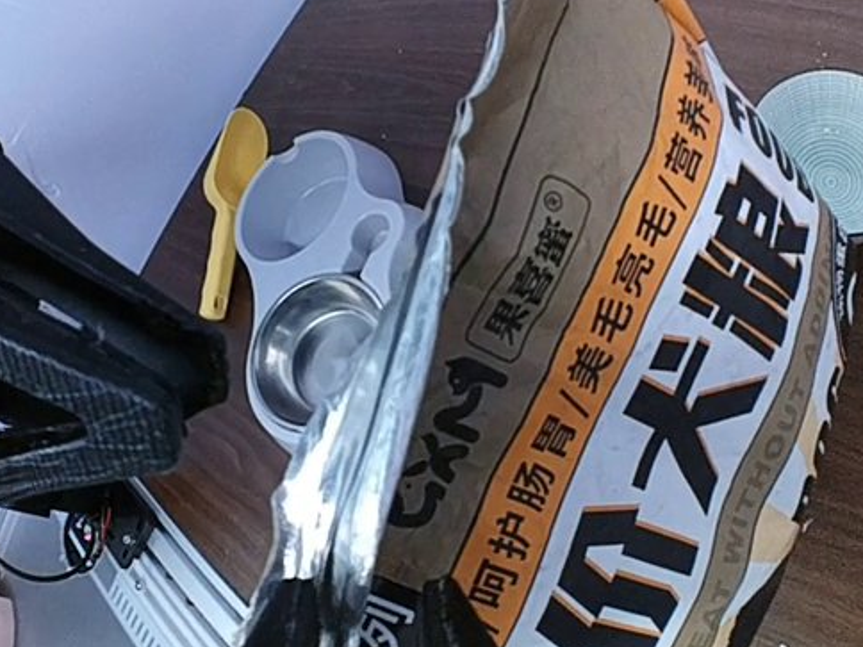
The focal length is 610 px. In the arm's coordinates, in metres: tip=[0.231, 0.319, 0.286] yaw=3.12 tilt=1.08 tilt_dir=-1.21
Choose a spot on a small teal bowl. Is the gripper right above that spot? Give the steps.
Small teal bowl: pixel (846, 131)
Where the gripper would land: (369, 603)
Error right in the image ≈ 0.192 m
Error up in the image ≈ 0.215 m
Image right, in the arm's axes = (cos(yaw), sin(yaw)) = (cos(3.12), sin(3.12)) = (-1.000, 0.022)
Image up, in the arm's axes = (-sin(yaw), cos(yaw)) = (-0.022, -1.000)
Move = error right × image right + error up × image up = 0.192 × (-1.000, 0.022) + 0.215 × (-0.022, -1.000) = (-0.197, -0.211) m
Target = tip + move = (0.231, 0.319) + (-0.197, -0.211) = (0.034, 0.108) m
Length of the move = √((-0.197)² + (-0.211)²) = 0.289 m
Lined up (within 0.02 m)? 0.289 ≥ 0.02, so no
